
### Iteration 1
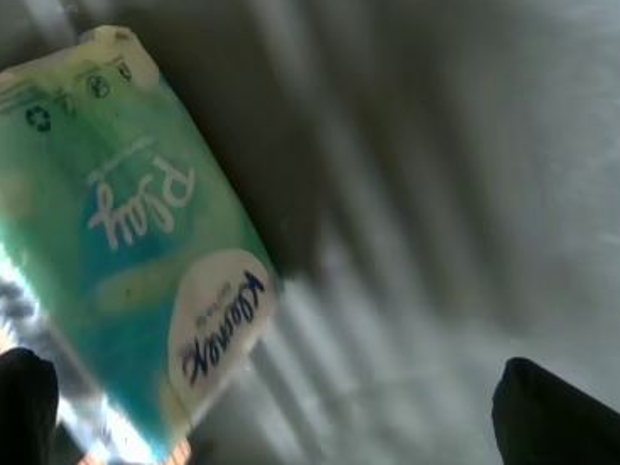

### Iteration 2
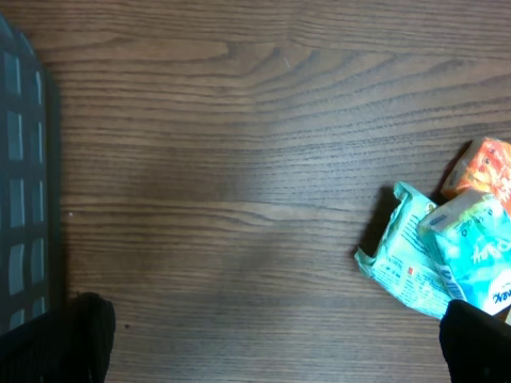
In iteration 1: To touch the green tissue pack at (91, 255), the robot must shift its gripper 1.2 in left, 0.8 in up and 0.4 in forward.
